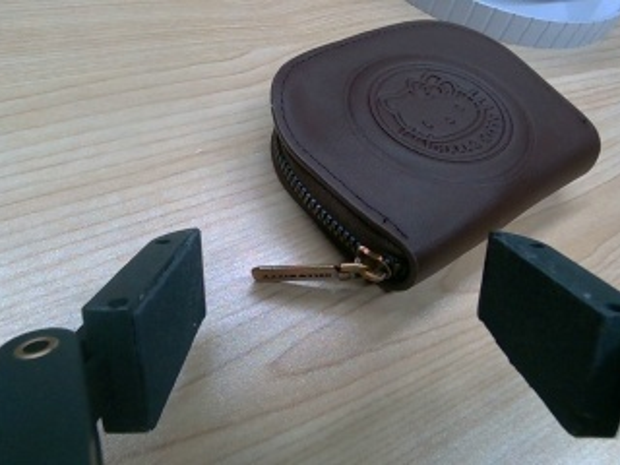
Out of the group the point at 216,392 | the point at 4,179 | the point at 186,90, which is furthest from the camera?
the point at 186,90

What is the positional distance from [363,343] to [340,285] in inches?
0.74

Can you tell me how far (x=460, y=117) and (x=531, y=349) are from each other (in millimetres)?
84

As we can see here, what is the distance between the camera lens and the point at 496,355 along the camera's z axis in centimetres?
12.6

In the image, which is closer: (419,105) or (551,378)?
(551,378)

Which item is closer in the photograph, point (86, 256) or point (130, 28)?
point (86, 256)

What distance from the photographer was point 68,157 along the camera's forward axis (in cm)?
13.6

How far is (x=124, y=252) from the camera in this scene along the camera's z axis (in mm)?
122

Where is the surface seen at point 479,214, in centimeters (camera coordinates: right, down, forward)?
(5.0, -0.5, 12.4)

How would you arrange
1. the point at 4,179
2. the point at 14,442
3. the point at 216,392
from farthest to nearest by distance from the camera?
the point at 4,179, the point at 216,392, the point at 14,442

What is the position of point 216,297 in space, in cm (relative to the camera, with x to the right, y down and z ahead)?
(-2.7, 1.9, 12.0)

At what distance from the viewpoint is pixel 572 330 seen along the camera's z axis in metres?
0.07

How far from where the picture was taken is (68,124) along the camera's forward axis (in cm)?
14.3

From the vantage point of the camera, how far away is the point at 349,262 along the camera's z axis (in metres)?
0.13

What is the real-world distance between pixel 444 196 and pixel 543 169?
4.0 centimetres

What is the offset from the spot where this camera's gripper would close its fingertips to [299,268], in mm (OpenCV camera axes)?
(-11, 4, 8)

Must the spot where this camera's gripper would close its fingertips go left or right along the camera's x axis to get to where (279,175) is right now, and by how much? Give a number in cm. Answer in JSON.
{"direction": "left", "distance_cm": 1.8}

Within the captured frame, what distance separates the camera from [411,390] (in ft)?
0.38

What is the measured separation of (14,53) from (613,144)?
0.842 ft

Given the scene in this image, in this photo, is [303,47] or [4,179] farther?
[303,47]

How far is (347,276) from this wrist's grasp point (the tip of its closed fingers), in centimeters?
1.2

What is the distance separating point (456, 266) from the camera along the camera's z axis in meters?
0.14

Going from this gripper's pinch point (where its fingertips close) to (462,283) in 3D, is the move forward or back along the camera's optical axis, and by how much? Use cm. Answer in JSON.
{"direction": "forward", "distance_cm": 2.6}

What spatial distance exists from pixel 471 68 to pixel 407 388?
0.380ft

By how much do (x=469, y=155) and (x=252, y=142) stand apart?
75 millimetres

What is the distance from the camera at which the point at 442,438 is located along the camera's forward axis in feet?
0.36

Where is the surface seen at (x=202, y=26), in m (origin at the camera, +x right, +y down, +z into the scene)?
(-0.049, -0.094, 0.188)
